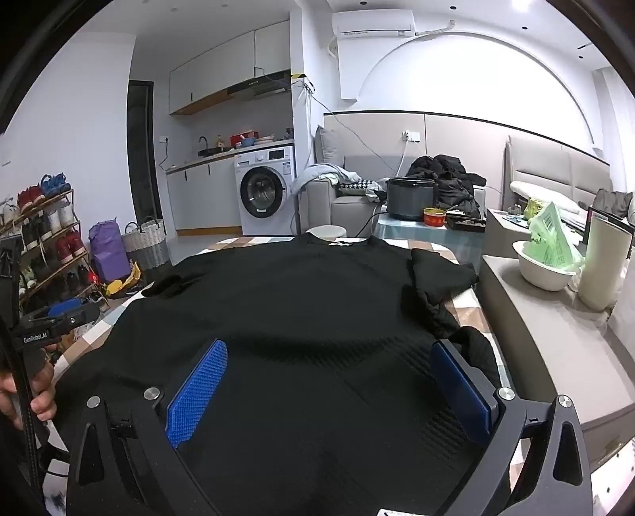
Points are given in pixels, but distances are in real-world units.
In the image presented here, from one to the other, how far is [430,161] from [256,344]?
8.368 feet

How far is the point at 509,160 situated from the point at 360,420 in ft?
11.470

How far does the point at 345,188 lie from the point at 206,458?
2.039 m

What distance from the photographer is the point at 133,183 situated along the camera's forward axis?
2131 millimetres

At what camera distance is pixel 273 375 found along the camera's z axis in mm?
255

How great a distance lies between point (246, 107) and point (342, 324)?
3257mm

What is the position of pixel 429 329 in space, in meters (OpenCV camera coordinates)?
(0.140, 0.076, 0.311)

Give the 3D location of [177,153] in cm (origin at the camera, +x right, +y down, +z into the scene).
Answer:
(-212.6, -171.5, 267.4)

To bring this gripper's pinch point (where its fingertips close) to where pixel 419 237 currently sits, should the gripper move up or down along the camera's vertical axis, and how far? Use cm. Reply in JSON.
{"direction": "up", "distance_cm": 22.1}

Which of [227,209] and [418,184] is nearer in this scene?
[418,184]

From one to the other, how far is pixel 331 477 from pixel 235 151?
2.867 m

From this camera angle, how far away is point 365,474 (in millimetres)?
149

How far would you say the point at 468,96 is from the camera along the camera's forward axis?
2.003 m

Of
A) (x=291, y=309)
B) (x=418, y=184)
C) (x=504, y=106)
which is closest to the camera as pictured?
(x=291, y=309)

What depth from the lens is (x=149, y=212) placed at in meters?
2.481

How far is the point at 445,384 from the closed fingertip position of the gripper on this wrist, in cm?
6.5

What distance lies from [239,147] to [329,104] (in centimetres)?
119.7

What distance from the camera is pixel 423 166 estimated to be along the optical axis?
223.4cm

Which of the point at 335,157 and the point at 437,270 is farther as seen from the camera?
the point at 335,157

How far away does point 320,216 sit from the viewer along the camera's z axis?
6.496 ft

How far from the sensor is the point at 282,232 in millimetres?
2512

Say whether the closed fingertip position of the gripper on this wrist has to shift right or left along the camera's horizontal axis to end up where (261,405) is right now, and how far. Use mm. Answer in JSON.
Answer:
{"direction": "left", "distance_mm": 69}

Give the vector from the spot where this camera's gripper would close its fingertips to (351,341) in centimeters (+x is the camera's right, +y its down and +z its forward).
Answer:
(2.7, 4.1, 14.8)

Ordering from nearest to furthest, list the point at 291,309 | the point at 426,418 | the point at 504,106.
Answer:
the point at 426,418 < the point at 291,309 < the point at 504,106

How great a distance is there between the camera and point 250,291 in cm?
41.5

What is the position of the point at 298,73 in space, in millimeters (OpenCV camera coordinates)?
(-279, -1925, 1742)

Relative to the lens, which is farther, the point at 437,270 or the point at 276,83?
the point at 276,83
